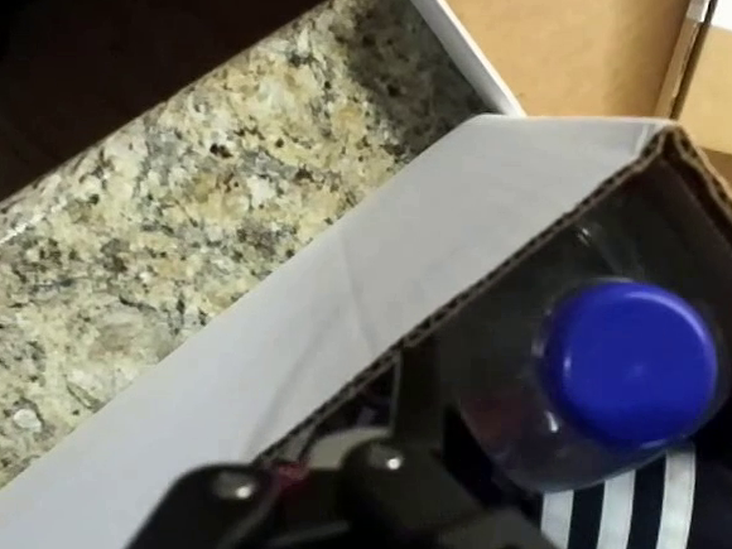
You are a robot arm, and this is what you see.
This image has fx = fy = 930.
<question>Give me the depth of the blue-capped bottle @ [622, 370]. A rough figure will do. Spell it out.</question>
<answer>sixteen centimetres</answer>
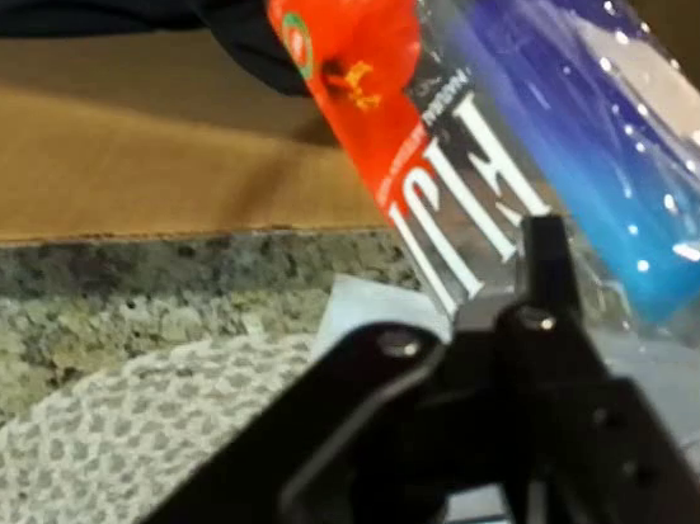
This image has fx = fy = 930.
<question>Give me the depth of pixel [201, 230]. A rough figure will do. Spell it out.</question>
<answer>twenty-six centimetres</answer>
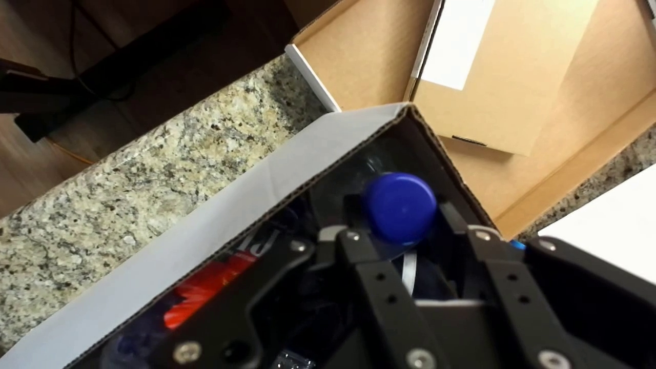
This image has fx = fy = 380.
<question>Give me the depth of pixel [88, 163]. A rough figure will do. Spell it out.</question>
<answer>one hundred seventeen centimetres</answer>
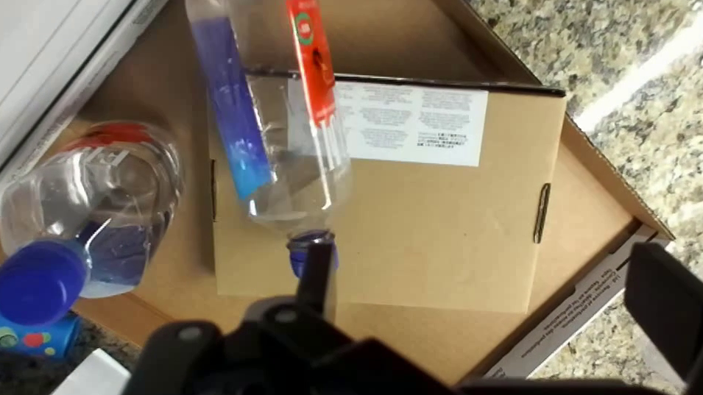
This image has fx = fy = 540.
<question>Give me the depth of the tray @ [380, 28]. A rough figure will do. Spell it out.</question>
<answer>thirty-seven centimetres</answer>
